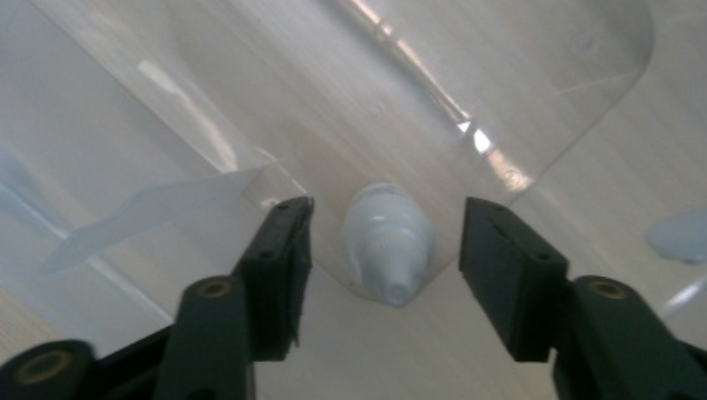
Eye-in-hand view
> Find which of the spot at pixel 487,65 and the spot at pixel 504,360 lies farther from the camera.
spot at pixel 504,360
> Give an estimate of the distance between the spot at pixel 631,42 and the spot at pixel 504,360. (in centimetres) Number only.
15.6
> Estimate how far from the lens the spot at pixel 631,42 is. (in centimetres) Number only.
15.3
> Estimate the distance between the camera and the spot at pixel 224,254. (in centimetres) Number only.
17.3
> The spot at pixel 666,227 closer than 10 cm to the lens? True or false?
false
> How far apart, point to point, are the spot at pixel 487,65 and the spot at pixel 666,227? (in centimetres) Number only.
11.3
